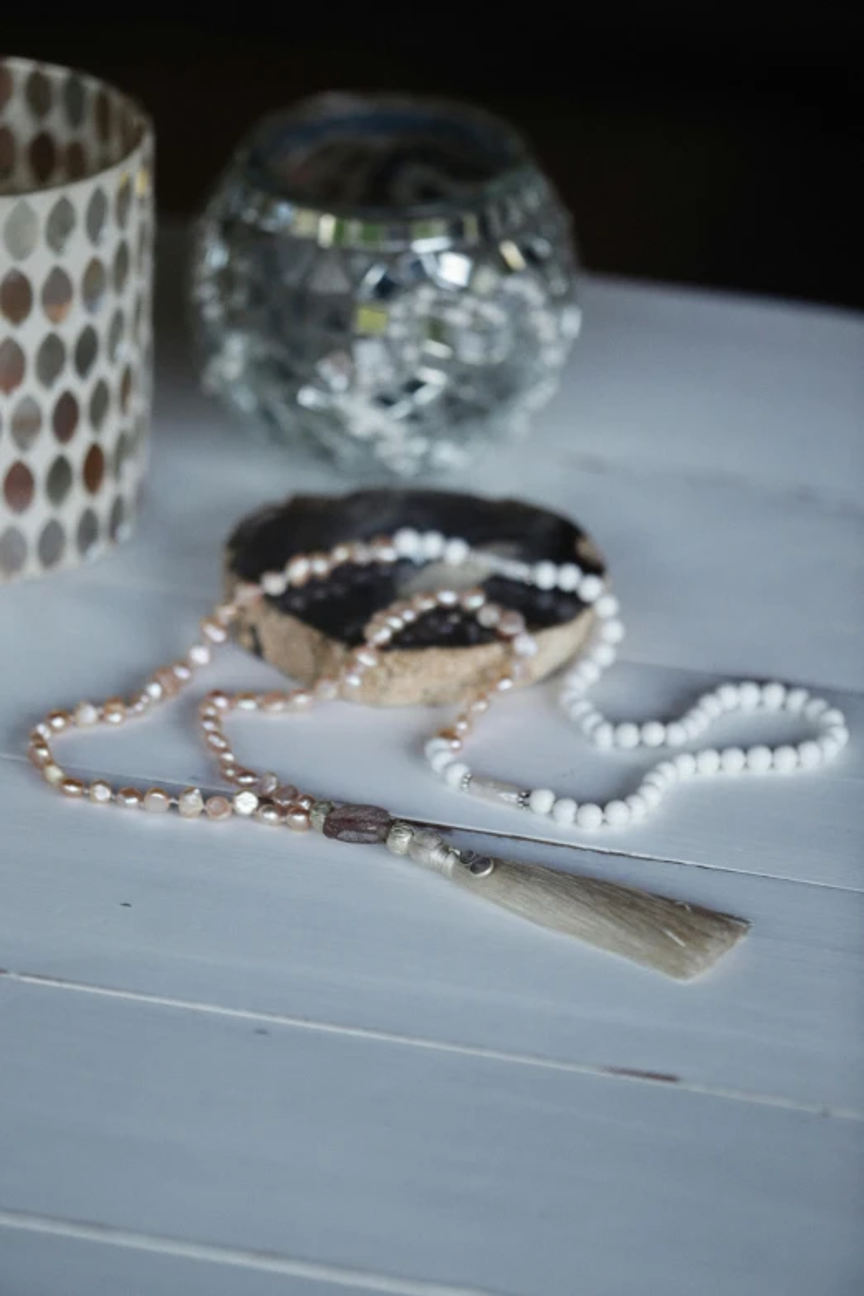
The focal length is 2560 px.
**Edge to edge, how wide is the mosaic glass votive holder near (384,283) in meters? Round it.**
about 0.13 meters

**How far is it from the beaded necklace near (452,740) over to the beige tassel near (586,907) in meters? Round it.**
about 0.08 meters

**How far does the beaded necklace lie from the point of view of this shot in meters? Round it.**
about 0.75 meters

**Estimate depth: the mosaic glass votive holder near (384,283). Answer in meters. Round it.**
about 0.82 meters

